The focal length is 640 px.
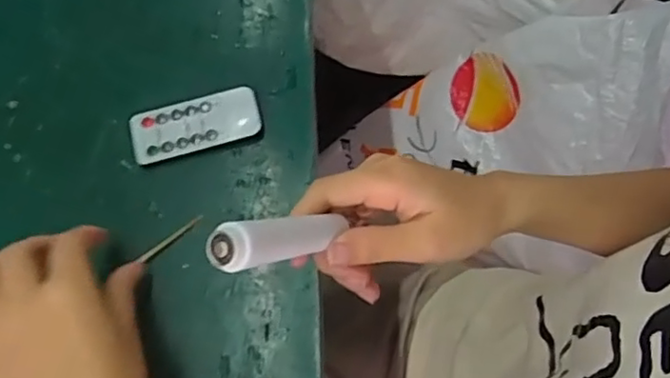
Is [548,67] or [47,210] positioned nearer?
[47,210]

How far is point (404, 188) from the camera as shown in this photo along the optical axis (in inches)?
12.56

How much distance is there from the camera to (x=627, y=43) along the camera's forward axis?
571mm

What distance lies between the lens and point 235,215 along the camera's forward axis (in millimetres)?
418

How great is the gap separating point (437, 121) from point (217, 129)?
0.361 m

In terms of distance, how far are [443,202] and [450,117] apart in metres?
0.420

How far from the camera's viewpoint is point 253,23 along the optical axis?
0.477m

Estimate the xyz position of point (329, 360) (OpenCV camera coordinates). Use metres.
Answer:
(-0.005, 0.169, 0.641)

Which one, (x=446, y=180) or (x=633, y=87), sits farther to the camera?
(x=633, y=87)

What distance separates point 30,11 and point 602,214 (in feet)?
1.411

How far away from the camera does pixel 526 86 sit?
66.5 cm

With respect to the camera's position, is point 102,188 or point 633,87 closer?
point 102,188

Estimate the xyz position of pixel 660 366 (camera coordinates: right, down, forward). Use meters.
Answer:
(0.143, 0.078, 0.276)

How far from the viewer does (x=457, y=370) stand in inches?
22.57

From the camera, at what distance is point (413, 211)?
0.325m

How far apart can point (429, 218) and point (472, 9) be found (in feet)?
1.608

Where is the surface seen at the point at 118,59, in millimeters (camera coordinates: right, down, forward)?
(-155, -93, 466)

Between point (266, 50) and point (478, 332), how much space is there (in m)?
0.307

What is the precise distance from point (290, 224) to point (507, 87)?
46.1cm

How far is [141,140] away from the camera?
43.7 centimetres

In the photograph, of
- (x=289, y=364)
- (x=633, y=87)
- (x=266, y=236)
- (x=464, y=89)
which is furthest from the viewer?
(x=464, y=89)

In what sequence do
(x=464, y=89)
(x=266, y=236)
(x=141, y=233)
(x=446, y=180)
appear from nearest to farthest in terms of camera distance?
(x=266, y=236), (x=446, y=180), (x=141, y=233), (x=464, y=89)

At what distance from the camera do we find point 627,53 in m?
0.573
